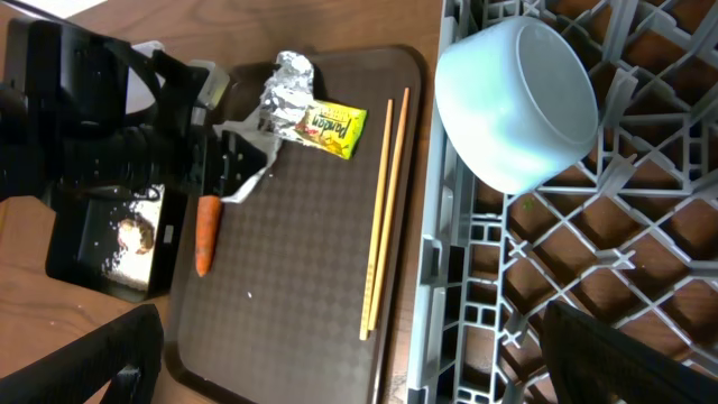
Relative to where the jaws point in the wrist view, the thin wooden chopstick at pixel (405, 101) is 0.4 in up.
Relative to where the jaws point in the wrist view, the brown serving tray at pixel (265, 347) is 9.6 in down.
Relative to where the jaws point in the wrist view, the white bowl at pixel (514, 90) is 1.7 in up.
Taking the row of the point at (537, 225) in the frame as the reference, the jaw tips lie below it.
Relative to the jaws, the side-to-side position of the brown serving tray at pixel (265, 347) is 4.0 in to the left.
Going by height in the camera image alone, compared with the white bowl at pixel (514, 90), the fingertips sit lower.
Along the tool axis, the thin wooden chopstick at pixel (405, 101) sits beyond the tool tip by 11.9 in.
